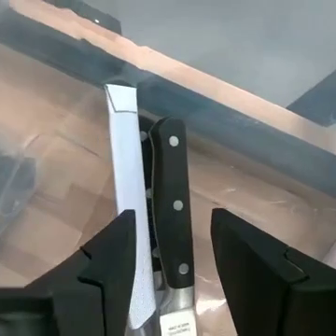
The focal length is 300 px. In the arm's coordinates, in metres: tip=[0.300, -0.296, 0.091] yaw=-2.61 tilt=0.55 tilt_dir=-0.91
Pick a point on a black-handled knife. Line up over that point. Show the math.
Black-handled knife: at (171, 202)
Going straight down, the gripper lands at: (176, 221)
Error right in the image: about -0.003 m
Error up in the image: about 0.011 m
Image right, in the arm's axes = (cos(yaw), sin(yaw)) = (cos(-2.61), sin(-2.61)) = (-0.862, -0.507)
Image up, in the arm's axes = (-sin(yaw), cos(yaw)) = (0.507, -0.862)
Move = error right * image right + error up * image up = -0.003 * (-0.862, -0.507) + 0.011 * (0.507, -0.862) = (0.008, -0.008) m
Target = tip + move = (0.300, -0.296) + (0.008, -0.008) = (0.308, -0.304) m
Length of the move = sqrt(0.008^2 + (-0.008)^2) = 0.011 m
Lined up already (within 0.02 m)? 0.011 < 0.02, so yes
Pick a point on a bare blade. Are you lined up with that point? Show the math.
Bare blade: at (123, 177)
Going straight down, the gripper lands at: (176, 221)
Error right in the image: about -0.027 m
Error up in the image: about 0.022 m
Image right, in the arm's axes = (cos(yaw), sin(yaw)) = (cos(-2.61), sin(-2.61)) = (-0.862, -0.507)
Image up, in the arm's axes = (-sin(yaw), cos(yaw)) = (0.507, -0.862)
Move = error right * image right + error up * image up = -0.027 * (-0.862, -0.507) + 0.022 * (0.507, -0.862) = (0.034, -0.005) m
Target = tip + move = (0.300, -0.296) + (0.034, -0.005) = (0.334, -0.301) m
Length of the move = sqrt(0.034^2 + (-0.005)^2) = 0.034 m
Lined up (within 0.02 m)? 0.034 >= 0.02, so no
